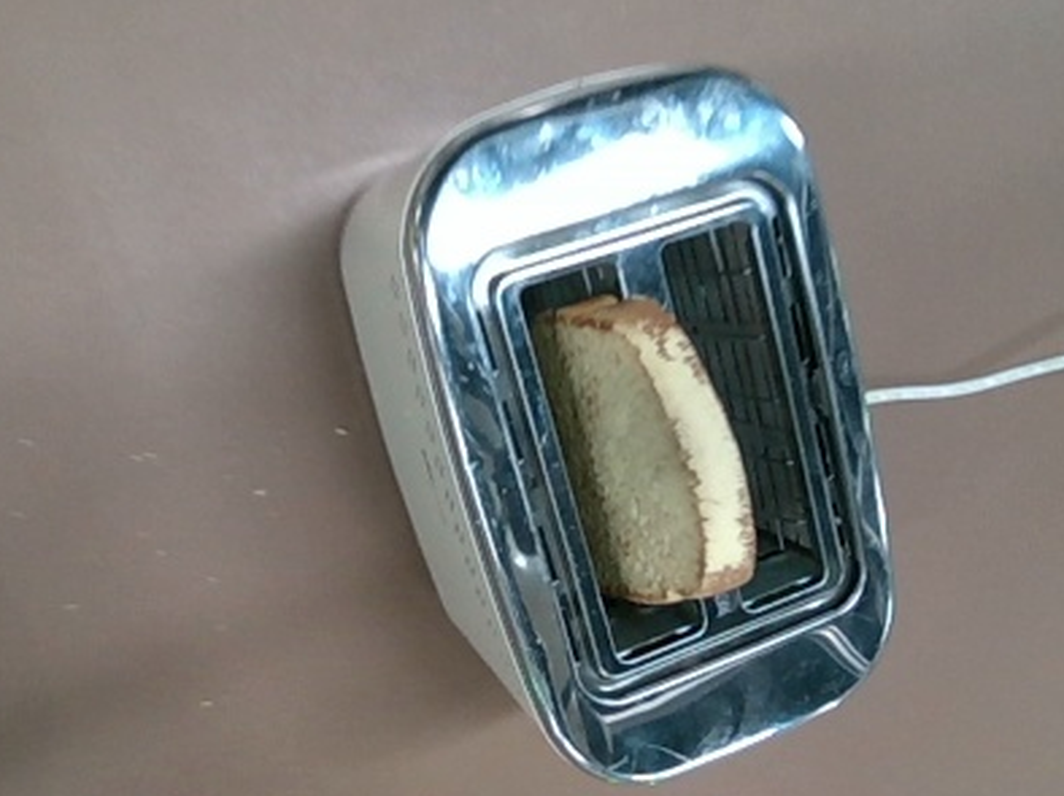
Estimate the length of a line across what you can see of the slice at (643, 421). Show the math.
Physical size ≈ 10.3 cm
Opposite edges: (609, 296), (692, 601)
Size in the image = sqrt((692 - 609)^2 + (601 - 296)^2) = 316 px
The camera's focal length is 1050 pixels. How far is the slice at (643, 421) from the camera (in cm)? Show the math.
Depth = focal length * physical size / size in the image = 1050 * 10.3 / 316 = 34.2 cm
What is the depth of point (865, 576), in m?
0.40
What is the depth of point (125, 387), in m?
0.48
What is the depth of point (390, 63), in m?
0.49
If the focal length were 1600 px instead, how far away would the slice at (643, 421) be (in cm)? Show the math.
Depth = focal length * physical size / size in the image = 1600 * 10.3 / 316 = 52.2 cm
